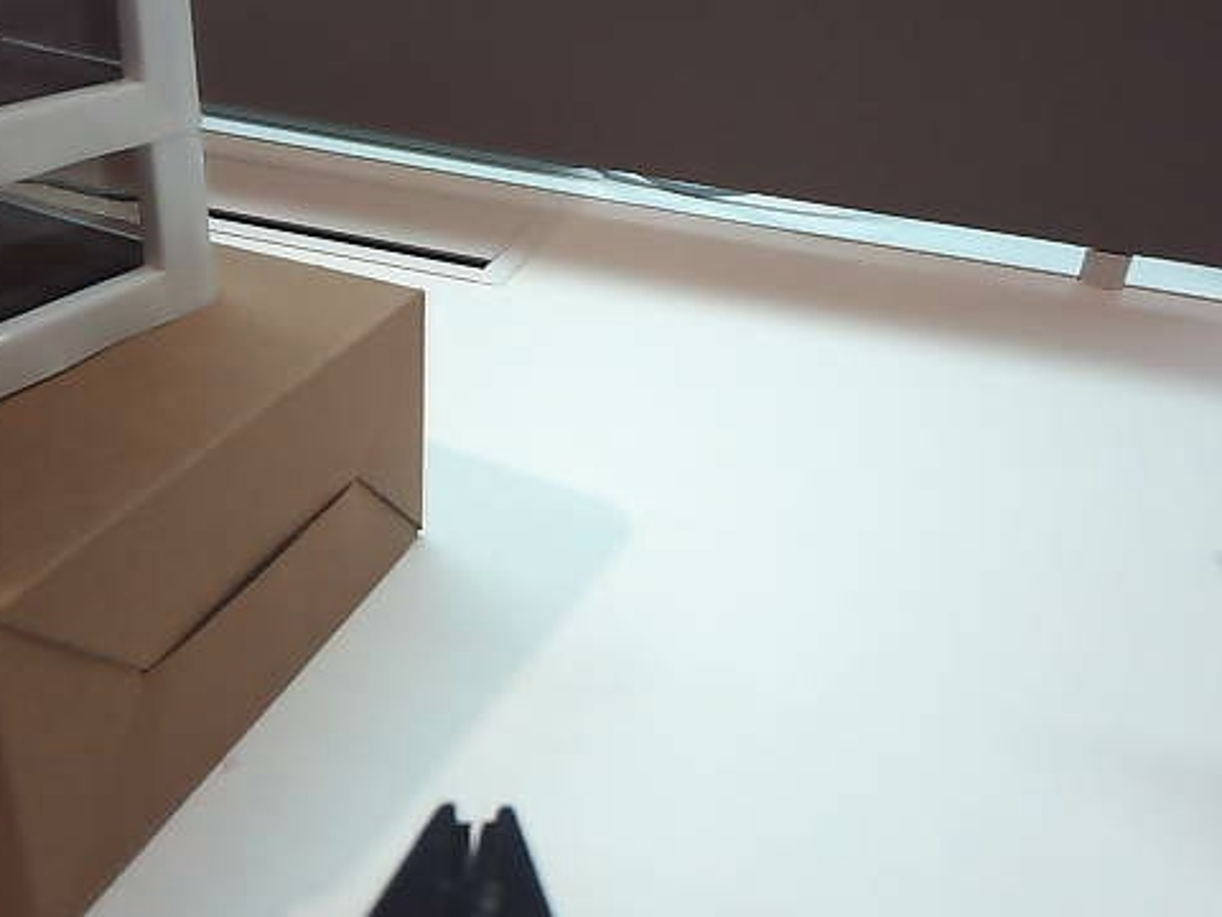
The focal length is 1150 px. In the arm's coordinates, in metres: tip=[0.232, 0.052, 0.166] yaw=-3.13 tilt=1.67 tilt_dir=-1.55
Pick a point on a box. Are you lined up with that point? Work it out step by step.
Box: pixel (67, 589)
Going straight down, the gripper lands: below the image
Error right in the image ≈ -0.089 m
Error up in the image ≈ 0.117 m
Image right, in the arm's axes = (cos(yaw), sin(yaw)) = (cos(-3.13), sin(-3.13)) = (-1.000, -0.012)
Image up, in the arm's axes = (-sin(yaw), cos(yaw)) = (0.012, -1.000)
Move = error right · image right + error up · image up = -0.089 · (-1.000, -0.012) + 0.117 · (0.012, -1.000) = (0.090, -0.116) m
Target = tip + move = (0.232, 0.052) + (0.090, -0.116) = (0.322, -0.064) m
Distance to move = √(0.090² + (-0.116)²) = 0.147 m
Lined up (within 0.02 m)? 0.147 ≥ 0.02, so no
